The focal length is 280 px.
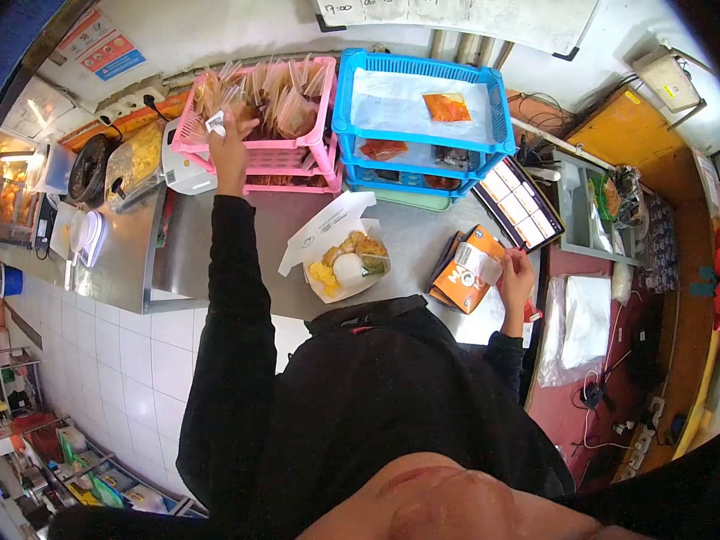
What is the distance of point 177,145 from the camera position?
0.399 m

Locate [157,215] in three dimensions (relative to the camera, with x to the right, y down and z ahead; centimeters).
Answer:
(-61.8, -17.5, 67.1)

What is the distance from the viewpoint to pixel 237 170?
1.222 feet

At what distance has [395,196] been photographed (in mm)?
703

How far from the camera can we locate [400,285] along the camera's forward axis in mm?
709

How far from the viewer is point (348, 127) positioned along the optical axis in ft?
1.293

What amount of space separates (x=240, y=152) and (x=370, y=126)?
224mm

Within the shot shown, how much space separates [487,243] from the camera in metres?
0.582

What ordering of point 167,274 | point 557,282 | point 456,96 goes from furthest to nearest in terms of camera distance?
point 167,274
point 557,282
point 456,96

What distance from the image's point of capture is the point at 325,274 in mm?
708

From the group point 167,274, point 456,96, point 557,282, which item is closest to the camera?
point 456,96

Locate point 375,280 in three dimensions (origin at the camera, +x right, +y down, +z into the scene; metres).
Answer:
(0.040, 0.027, 0.702)

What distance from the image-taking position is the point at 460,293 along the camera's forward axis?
1.904 feet

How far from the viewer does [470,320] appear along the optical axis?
0.701m

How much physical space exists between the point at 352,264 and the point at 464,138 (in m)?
0.384

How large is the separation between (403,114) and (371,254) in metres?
0.330

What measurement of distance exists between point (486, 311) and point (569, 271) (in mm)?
324

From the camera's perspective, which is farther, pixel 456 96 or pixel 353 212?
pixel 353 212

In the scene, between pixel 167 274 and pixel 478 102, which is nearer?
pixel 478 102

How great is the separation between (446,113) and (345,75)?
0.191m

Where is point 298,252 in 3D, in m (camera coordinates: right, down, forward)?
(-0.140, -0.041, 0.620)

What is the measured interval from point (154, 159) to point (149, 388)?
5.803ft
